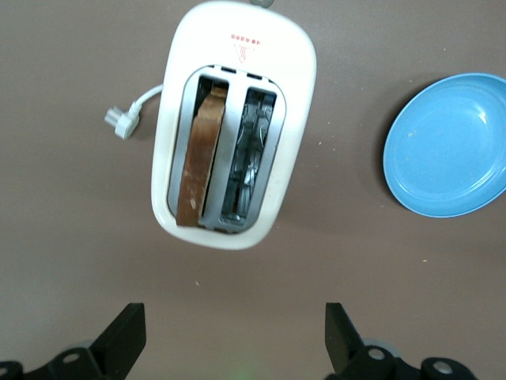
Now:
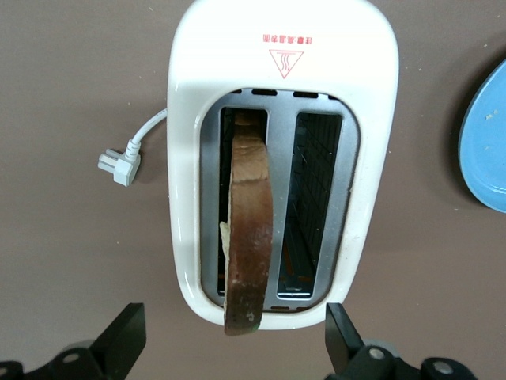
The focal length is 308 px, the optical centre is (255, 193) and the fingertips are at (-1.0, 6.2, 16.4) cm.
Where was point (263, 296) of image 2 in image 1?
[202, 189]
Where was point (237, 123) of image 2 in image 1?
[212, 93]
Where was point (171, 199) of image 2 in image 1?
[156, 138]
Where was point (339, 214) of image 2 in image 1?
[268, 163]
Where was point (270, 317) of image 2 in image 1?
[212, 235]
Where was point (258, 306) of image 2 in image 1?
[198, 196]
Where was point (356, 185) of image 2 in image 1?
[280, 142]
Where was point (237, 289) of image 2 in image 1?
[187, 179]
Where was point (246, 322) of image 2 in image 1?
[189, 207]
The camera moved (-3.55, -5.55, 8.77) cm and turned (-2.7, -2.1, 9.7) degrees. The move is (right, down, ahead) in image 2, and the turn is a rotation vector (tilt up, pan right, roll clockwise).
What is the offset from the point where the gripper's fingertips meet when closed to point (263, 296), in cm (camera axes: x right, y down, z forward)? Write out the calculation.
Same point in image 1: (202, 189)
Lens distortion: small
Corrected for the turn = (202, 189) rotated by (2.7, 2.1, -9.7) degrees = (212, 183)
Shift in y = 183 - 296 = -113 px
Pixels from centre = 183 - 193 = -10 px
Depth = (focal length * move down - pixels from centre * move ahead) / shift = (308 * (-5.55) - (-10) * 8.77) / (-113) = (-1709.4 - (-87.7)) / (-113) = -1621.7 / (-113) = 14.4 cm
Right of the camera = (x - centre x) * depth / focal length = (263 - 255) * 14.4 / 308 = 0.4 cm
Down from the camera = (y - centre y) * depth / focal length = (296 - 193) * 14.4 / 308 = 4.8 cm
From the fingertips = (right, down, depth) - fingertips = (0.4, 4.8, 14.4) - (-1.0, 6.2, 16.4) = (1.4, -1.4, -2.0) cm
Between the fingers? maybe
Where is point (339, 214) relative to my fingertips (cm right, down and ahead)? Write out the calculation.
Same point in image 1: (268, 163)
Lens distortion: small
Corrected for the turn = (268, 163) rotated by (2.7, 2.1, -9.7) degrees = (273, 146)
Shift in y = 146 - 214 = -68 px
Pixels from centre = 146 - 193 = -47 px
Depth = (focal length * move down - pixels from centre * move ahead) / shift = (308 * (-5.55) - (-47) * 8.77) / (-68) = (-1709.4 - (-412.19)) / (-68) = -1297.21 / (-68) = 19.1 cm
Right of the camera = (x - centre x) * depth / focal length = (339 - 255) * 19.1 / 308 = 5.2 cm
Down from the camera = (y - centre y) * depth / focal length = (214 - 193) * 19.1 / 308 = 1.3 cm
From the fingertips = (right, down, depth) - fingertips = (5.2, 1.3, 19.1) - (-1.0, 6.2, 16.4) = (6.2, -4.9, 2.7) cm
Between the fingers? no
